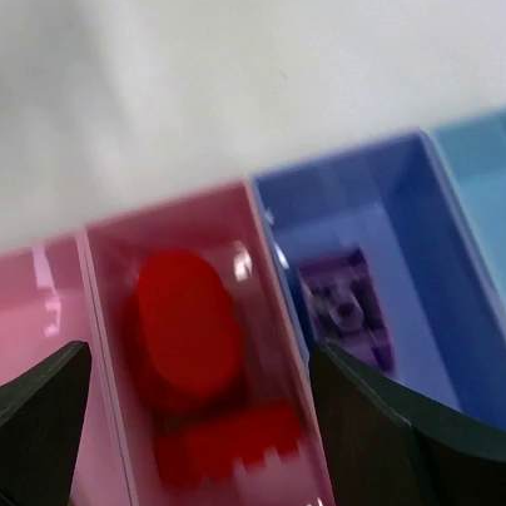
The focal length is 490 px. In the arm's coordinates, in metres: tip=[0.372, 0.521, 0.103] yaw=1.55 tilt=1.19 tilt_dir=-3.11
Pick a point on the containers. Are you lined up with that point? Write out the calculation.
Containers: pixel (93, 302)
Where the gripper would land if lowered vertically: (216, 376)
Gap right in the image ≈ -0.048 m
Gap up in the image ≈ 0.029 m
Image right, in the arm's axes = (cos(yaw), sin(yaw)) = (cos(1.55), sin(1.55)) = (0.021, 1.000)
Image up, in the arm's axes = (-sin(yaw), cos(yaw)) = (-1.000, 0.021)
Move = gap right * image right + gap up * image up = -0.048 * (0.021, 1.000) + 0.029 * (-1.000, 0.021) = (-0.030, -0.047) m
Target = tip + move = (0.372, 0.521) + (-0.030, -0.047) = (0.342, 0.474) m
Length of the move = sqrt((-0.030)^2 + (-0.047)^2) = 0.056 m
Lined up (within 0.02 m)? 0.056 >= 0.02, so no
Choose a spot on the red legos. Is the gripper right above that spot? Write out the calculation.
Red legos: pixel (187, 333)
Where the gripper would land if lowered vertically: (216, 376)
Gap right in the image ≈ -0.011 m
Gap up in the image ≈ 0.018 m
Image right, in the arm's axes = (cos(yaw), sin(yaw)) = (cos(1.55), sin(1.55)) = (0.021, 1.000)
Image up, in the arm's axes = (-sin(yaw), cos(yaw)) = (-1.000, 0.021)
Move = gap right * image right + gap up * image up = -0.011 * (0.021, 1.000) + 0.018 * (-1.000, 0.021) = (-0.018, -0.011) m
Target = tip + move = (0.372, 0.521) + (-0.018, -0.011) = (0.354, 0.510) m
Length of the move = sqrt((-0.018)^2 + (-0.011)^2) = 0.021 m
Lined up (within 0.02 m)? 0.021 >= 0.02, so no
